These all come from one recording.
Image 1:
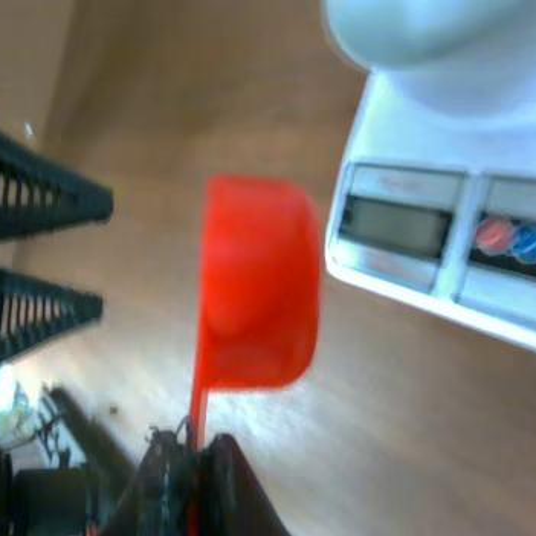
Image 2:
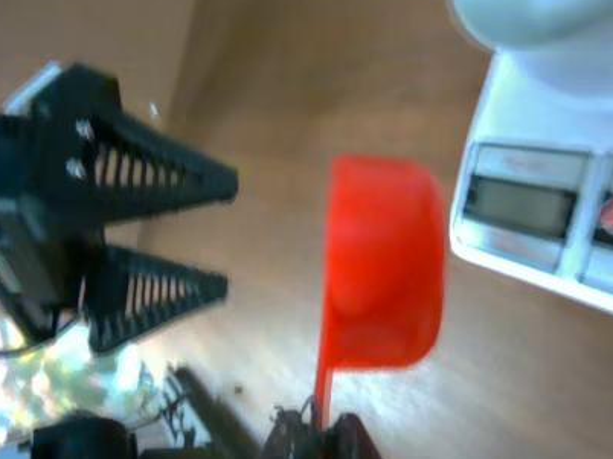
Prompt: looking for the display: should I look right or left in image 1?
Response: right

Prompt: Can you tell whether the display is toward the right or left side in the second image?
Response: right

